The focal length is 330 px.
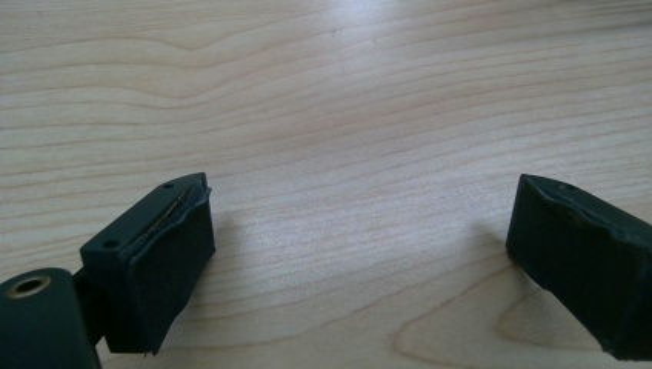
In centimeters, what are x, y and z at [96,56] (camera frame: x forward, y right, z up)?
(13.6, -9.4, 5.3)

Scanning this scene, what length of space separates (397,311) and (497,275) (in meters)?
0.031

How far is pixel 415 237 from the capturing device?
0.102 m

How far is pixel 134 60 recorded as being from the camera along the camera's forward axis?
5.28 inches

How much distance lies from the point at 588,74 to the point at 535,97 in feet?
0.084

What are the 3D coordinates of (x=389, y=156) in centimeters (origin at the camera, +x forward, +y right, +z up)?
(11.4, 2.2, 1.0)

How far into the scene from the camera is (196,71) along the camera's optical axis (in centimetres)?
13.1

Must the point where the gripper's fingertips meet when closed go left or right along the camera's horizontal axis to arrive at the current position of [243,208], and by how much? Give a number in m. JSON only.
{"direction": "left", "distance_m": 0.036}

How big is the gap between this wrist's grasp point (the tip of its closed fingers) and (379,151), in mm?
16

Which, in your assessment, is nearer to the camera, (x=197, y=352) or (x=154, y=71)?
(x=197, y=352)

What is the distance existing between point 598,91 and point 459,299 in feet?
0.325

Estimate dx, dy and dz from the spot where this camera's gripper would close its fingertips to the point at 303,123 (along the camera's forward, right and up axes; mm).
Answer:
(9, -18, 24)

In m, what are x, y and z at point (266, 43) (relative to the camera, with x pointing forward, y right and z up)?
(0.137, -0.024, 0.058)

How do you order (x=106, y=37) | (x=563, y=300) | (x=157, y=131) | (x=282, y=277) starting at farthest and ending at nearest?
1. (x=106, y=37)
2. (x=157, y=131)
3. (x=282, y=277)
4. (x=563, y=300)

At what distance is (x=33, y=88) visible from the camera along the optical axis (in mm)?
129

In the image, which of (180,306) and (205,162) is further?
(205,162)

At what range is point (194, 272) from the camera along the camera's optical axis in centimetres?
8.0

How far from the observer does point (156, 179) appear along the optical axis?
0.111 meters

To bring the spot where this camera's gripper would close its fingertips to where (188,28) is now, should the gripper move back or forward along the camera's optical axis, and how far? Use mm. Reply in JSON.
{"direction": "forward", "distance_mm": 30}

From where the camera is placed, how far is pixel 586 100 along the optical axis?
123 mm

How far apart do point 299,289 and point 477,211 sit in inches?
2.38

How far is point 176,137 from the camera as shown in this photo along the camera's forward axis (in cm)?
11.8

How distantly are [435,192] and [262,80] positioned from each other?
0.077m

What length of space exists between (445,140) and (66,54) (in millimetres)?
155

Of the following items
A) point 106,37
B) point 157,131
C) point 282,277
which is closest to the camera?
point 282,277

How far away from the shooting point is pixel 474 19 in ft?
0.466

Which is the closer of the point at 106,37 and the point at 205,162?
the point at 205,162
